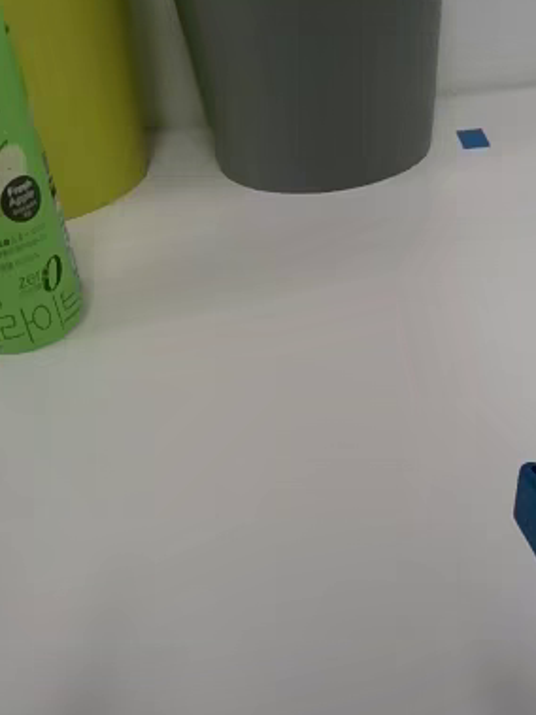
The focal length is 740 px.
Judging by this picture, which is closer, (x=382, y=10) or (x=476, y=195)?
(x=382, y=10)

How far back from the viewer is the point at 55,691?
223mm

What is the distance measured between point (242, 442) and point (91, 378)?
0.09 meters

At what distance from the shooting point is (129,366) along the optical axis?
350mm

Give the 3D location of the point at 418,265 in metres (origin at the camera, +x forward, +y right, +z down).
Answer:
(0.394, 0.080, -0.050)

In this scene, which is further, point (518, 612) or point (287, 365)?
point (287, 365)

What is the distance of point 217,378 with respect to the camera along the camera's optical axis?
0.34 metres

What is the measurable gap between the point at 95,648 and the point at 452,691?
0.10m

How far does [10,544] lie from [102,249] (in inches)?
9.03

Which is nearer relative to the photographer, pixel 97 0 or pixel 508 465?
pixel 508 465

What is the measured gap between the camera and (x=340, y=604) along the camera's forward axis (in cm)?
23.6

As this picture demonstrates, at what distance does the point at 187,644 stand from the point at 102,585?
0.04m

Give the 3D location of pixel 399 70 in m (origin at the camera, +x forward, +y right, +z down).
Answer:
(0.448, 0.082, -0.179)

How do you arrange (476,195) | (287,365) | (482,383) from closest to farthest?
(482,383) → (287,365) → (476,195)

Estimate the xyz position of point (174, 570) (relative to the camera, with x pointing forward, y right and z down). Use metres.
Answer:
(0.253, -0.031, 0.070)

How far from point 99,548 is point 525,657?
140 millimetres

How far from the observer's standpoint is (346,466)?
0.28m

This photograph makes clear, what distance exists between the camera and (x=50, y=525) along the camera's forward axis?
0.28m

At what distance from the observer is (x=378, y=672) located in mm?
217

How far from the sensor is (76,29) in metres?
0.44

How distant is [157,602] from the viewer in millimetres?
243

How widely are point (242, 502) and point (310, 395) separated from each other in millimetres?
63

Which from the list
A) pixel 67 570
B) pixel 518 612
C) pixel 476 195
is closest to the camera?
pixel 518 612
